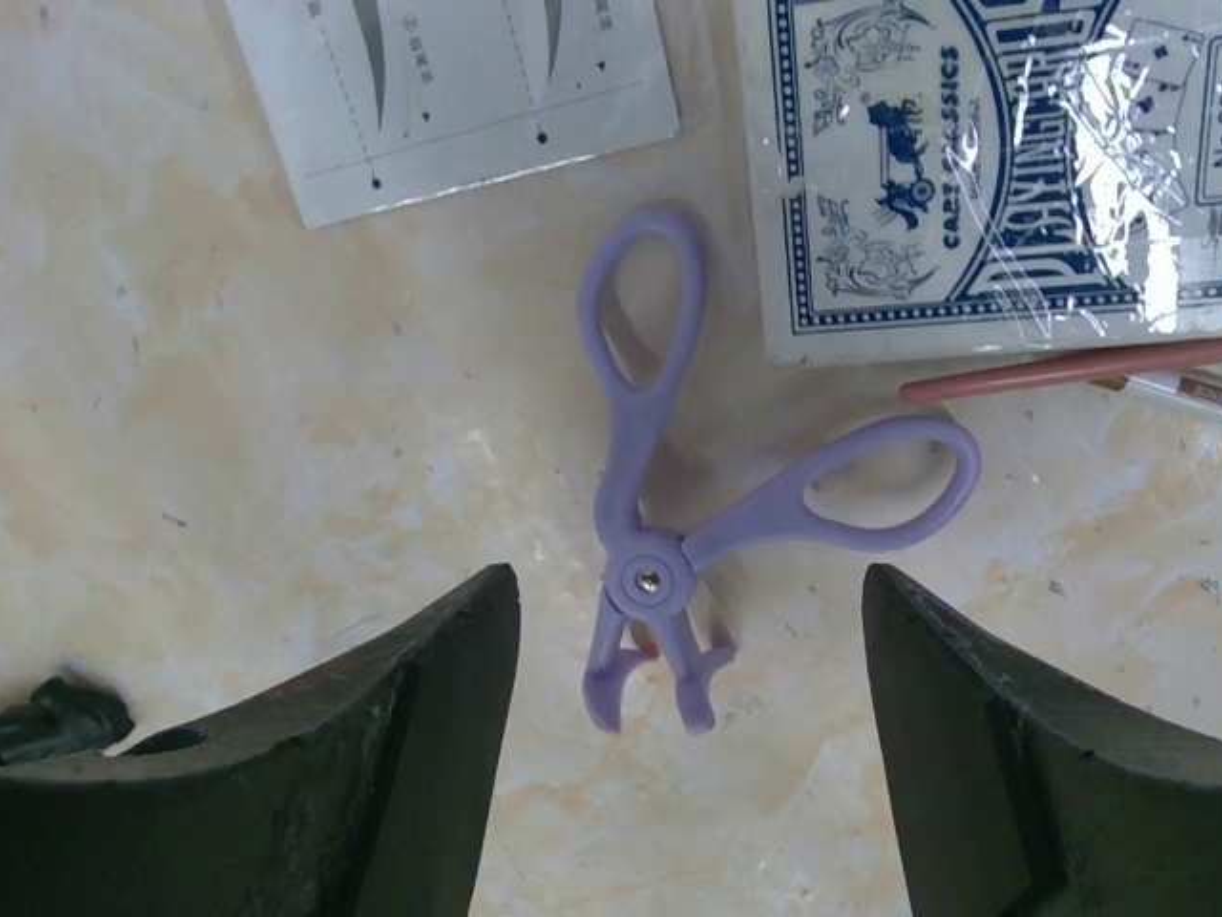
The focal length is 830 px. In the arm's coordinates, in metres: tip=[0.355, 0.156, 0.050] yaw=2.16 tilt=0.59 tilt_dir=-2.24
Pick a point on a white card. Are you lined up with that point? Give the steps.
White card: at (434, 96)
Going straight down, the gripper lands at: (710, 539)
Gap right in the picture ≈ -0.055 m
Gap up in the picture ≈ 0.083 m
Picture right, in the arm's axes = (cos(yaw), sin(yaw)) = (cos(2.16), sin(2.16)) = (-0.556, 0.831)
Picture up, in the arm's axes = (-sin(yaw), cos(yaw)) = (-0.831, -0.556)
Move = gap right · picture right + gap up · picture up = -0.055 · (-0.556, 0.831) + 0.083 · (-0.831, -0.556) = (-0.038, -0.092) m
Goal = tip + move = (0.355, 0.156) + (-0.038, -0.092) = (0.317, 0.064) m
Distance to move = √((-0.038)² + (-0.092)²) = 0.100 m
Lined up (within 0.02 m)? 0.100 ≥ 0.02, so no
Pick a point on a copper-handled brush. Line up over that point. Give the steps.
Copper-handled brush: at (1198, 354)
Going straight down, the gripper lands at: (710, 539)
Gap right in the picture ≈ 0.085 m
Gap up in the picture ≈ 0.041 m
Picture right, in the arm's axes = (cos(yaw), sin(yaw)) = (cos(2.16), sin(2.16)) = (-0.556, 0.831)
Picture up, in the arm's axes = (-sin(yaw), cos(yaw)) = (-0.831, -0.556)
Move = gap right · picture right + gap up · picture up = 0.085 · (-0.556, 0.831) + 0.041 · (-0.831, -0.556) = (-0.081, 0.048) m
Goal = tip + move = (0.355, 0.156) + (-0.081, 0.048) = (0.274, 0.204) m
Distance to move = √((-0.081)² + 0.048²) = 0.094 m
Lined up before moving (within 0.02 m)? 0.094 ≥ 0.02, so no
